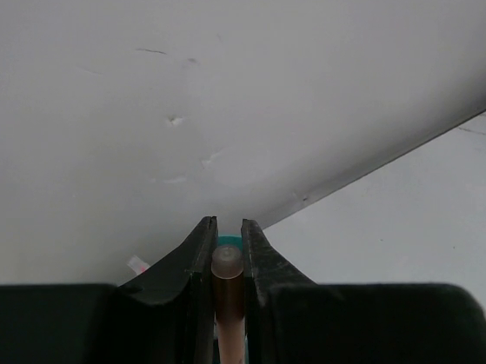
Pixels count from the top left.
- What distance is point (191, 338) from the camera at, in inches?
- It's 3.0 inches away.
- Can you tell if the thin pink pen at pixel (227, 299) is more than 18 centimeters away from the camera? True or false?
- False.
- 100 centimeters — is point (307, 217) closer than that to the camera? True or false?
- True.
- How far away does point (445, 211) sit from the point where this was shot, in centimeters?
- The camera is 35.8 centimeters from point (445, 211).
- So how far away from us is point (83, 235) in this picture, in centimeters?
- I'd say 32.5 centimeters.
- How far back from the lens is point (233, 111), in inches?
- Around 11.5 inches.
